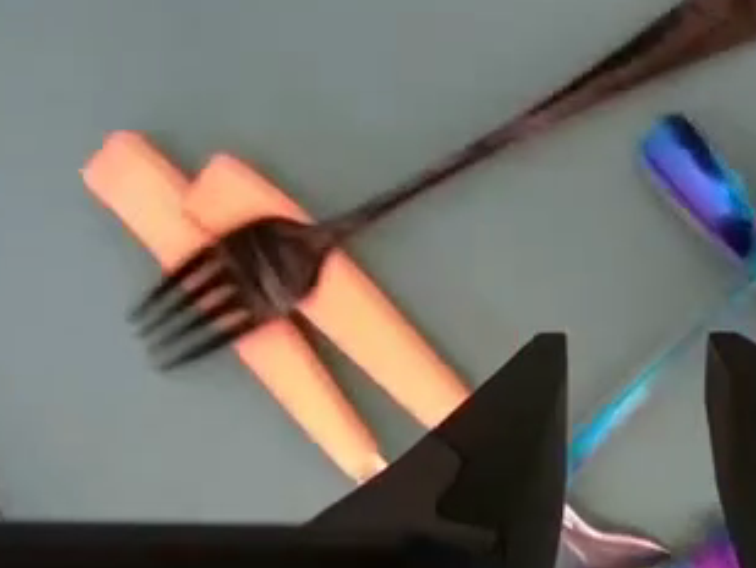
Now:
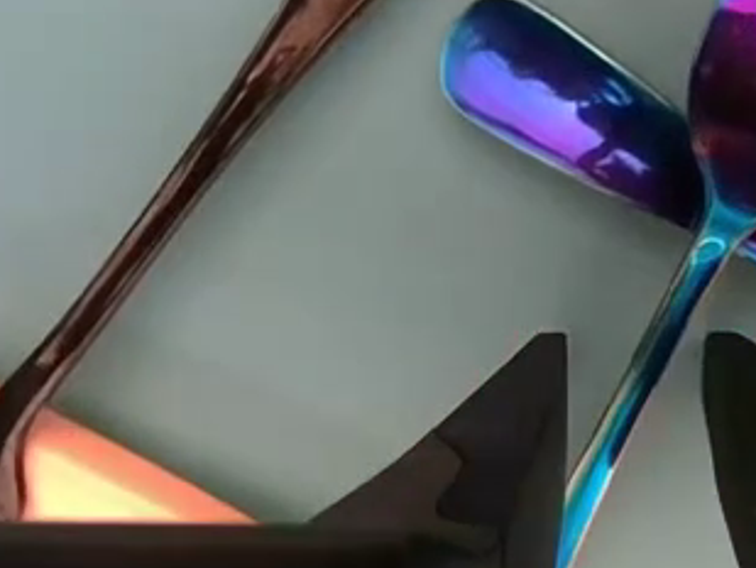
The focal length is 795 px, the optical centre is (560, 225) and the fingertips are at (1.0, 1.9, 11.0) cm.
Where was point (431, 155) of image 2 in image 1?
[612, 187]
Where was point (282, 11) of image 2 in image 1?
[562, 89]
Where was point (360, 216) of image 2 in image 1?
[558, 208]
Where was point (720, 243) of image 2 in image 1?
[751, 277]
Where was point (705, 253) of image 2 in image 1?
[742, 280]
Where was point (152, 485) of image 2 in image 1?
[388, 315]
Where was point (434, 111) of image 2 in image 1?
[623, 165]
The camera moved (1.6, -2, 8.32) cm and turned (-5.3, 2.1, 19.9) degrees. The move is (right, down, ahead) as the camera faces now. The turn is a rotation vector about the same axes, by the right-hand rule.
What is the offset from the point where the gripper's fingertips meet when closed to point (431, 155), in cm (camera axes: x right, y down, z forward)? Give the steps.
Same point in image 1: (612, 187)
Lens distortion: small
Without the rotation = (612, 187) rotated by (5.3, -2.1, -19.9) degrees = (555, 104)
Disparity in x = 555 − 431 = 124 px
Pixels from centre = 555 − 560 = -5 px
Depth = (focal length × move right − pixels from centre × move ahead) ÷ disparity = (795 × 1.6 − (-5) × 8.32) ÷ 124 = (1272 − (-41.6)) ÷ 124 = 1313.6 ÷ 124 = 10.6 cm
Right of the camera = (x − centre x) × depth ÷ focal length = (431 − 560) × 10.6 ÷ 795 = -1.7 cm
Down from the camera = (y − centre y) × depth ÷ focal length = (155 − 225) × 10.6 ÷ 795 = -0.9 cm
From the fingertips = (right, down, depth) − fingertips = (-1.7, -0.9, 10.6) − (1.0, 1.9, 11.0) = (-2.7, -2.8, -0.4) cm
Would closing now pinch that exact spot? no
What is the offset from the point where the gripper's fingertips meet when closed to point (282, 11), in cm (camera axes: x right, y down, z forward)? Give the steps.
Same point in image 1: (562, 89)
Lens distortion: small
Without the rotation = (562, 89) rotated by (5.3, -2.1, -19.9) degrees = (473, 26)
Disparity in x = 473 − 282 = 191 px
Pixels from centre = 473 − 560 = -87 px
Depth = (focal length × move right − pixels from centre × move ahead) ÷ disparity = (795 × 1.6 − (-87) × 8.32) ÷ 191 = (1272 − (-723.84)) ÷ 191 = 1995.84 ÷ 191 = 10.4 cm
Right of the camera = (x − centre x) × depth ÷ focal length = (282 − 560) × 10.4 ÷ 795 = -3.6 cm
Down from the camera = (y − centre y) × depth ÷ focal length = (11 − 225) × 10.4 ÷ 795 = -2.8 cm
From the fingertips = (right, down, depth) − fingertips = (-3.6, -2.8, 10.4) − (1.0, 1.9, 11.0) = (-4.6, -4.7, -0.6) cm
Would closing now pinch that exact spot? no
